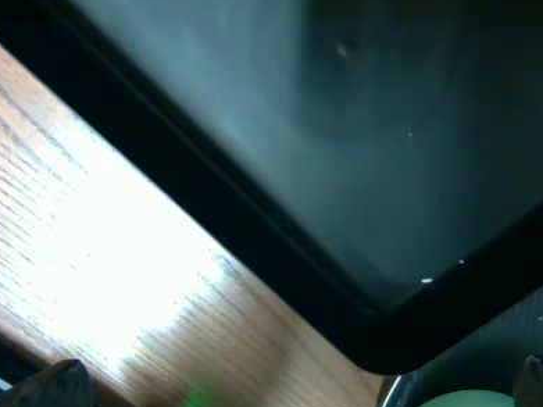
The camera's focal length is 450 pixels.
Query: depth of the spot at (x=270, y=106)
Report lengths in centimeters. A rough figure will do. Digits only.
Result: 21
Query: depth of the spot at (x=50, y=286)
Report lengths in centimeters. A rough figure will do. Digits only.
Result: 26
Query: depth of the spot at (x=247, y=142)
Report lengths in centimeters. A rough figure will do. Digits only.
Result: 22
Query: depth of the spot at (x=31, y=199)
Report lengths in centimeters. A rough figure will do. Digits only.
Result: 24
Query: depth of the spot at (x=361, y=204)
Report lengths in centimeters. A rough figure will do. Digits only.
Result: 23
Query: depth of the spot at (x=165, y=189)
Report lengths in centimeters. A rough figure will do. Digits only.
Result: 19
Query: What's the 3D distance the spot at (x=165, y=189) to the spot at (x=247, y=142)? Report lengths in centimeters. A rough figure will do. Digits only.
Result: 5
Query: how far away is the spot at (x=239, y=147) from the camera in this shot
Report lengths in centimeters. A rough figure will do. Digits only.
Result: 22
